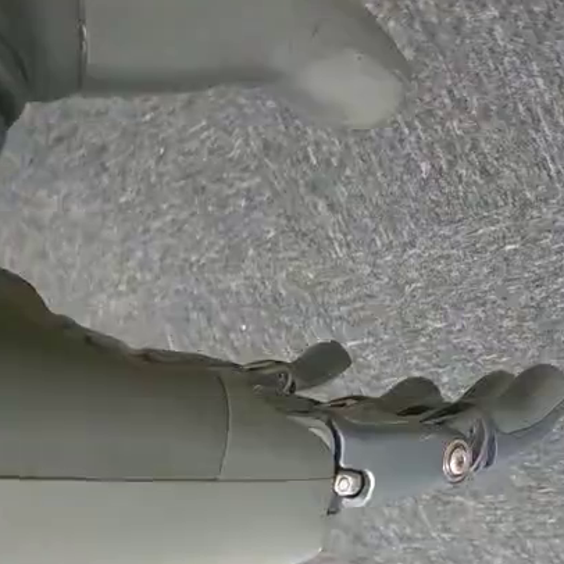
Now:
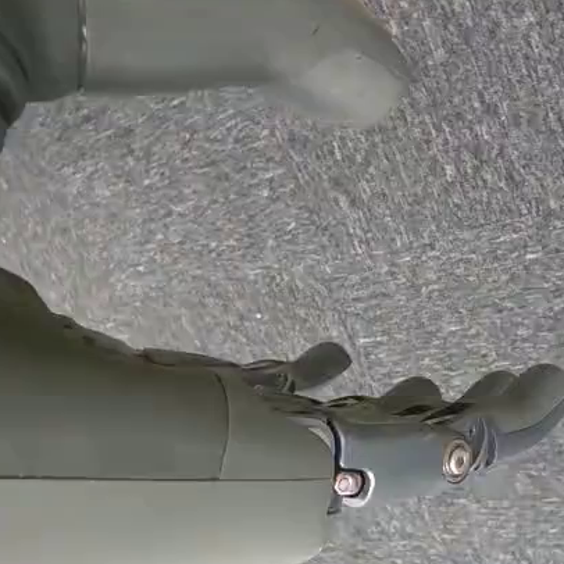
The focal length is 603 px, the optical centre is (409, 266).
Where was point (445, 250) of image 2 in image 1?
[425, 247]
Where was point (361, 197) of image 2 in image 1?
[339, 201]
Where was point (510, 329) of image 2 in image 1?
[495, 322]
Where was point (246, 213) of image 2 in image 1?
[225, 224]
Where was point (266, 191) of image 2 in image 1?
[243, 200]
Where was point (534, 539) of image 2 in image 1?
[532, 531]
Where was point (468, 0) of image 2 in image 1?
out of view
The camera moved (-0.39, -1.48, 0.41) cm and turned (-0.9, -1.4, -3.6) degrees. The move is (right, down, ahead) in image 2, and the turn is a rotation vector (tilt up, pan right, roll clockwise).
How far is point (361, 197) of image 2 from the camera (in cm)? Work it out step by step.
Match in image 1: (339, 201)
Lens distortion: small
With the camera's turn undone = (339, 201) rotated by (0.9, 1.4, 3.6) degrees = (358, 188)
Shift in y = 188 - 197 = -9 px, too small to triangulate
Estimated depth ~ 79.6 cm
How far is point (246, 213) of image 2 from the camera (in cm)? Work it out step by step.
Match in image 1: (225, 224)
Lens distortion: small
With the camera's turn undone = (225, 224) rotated by (0.9, 1.4, 3.6) degrees = (244, 204)
Shift in y = 204 - 213 = -9 px, too small to triangulate
Estimated depth ~ 89.5 cm
